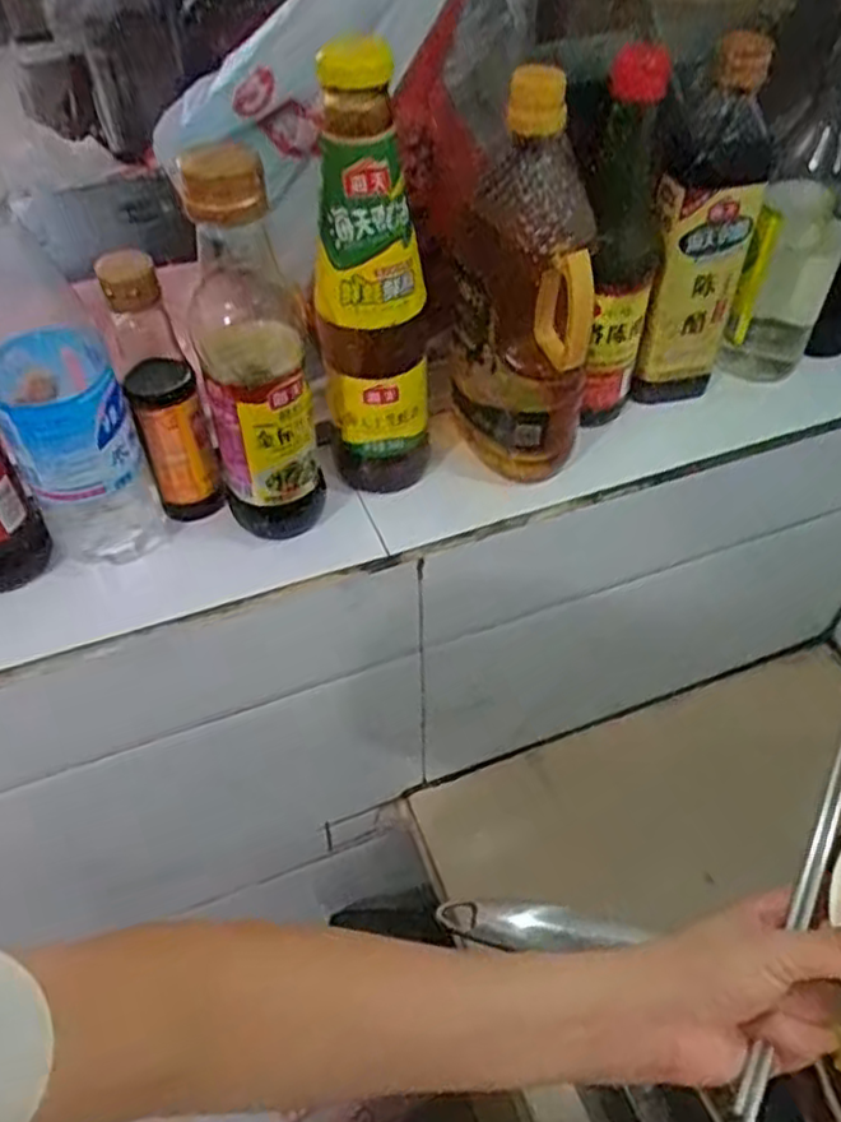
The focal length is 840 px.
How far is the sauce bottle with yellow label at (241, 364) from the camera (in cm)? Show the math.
Opposite edges: (206, 145), (297, 536)
True span ≈ 23.0 cm
Apparent span = sqrt((297 - 206)^2 + (536 - 145)^2) = 401 px
Depth = focal length * true span / apparent span = 840 * 23.0 / 401 = 48.2 cm
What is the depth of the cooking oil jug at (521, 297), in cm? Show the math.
Opposite edges: (537, 62), (513, 480)
True span ≈ 25.6 cm
Apparent span = sqrt((537 - 513)^2 + (480 - 62)^2) = 419 px
Depth = focal length * true span / apparent span = 840 * 25.6 / 419 = 51.3 cm
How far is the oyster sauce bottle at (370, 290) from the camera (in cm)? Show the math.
Opposite edges: (365, 36), (373, 492)
True span ≈ 27.3 cm
Apparent span = sqrt((373 - 365)^2 + (492 - 36)^2) = 456 px
Depth = focal length * true span / apparent span = 840 * 27.3 / 456 = 50.3 cm
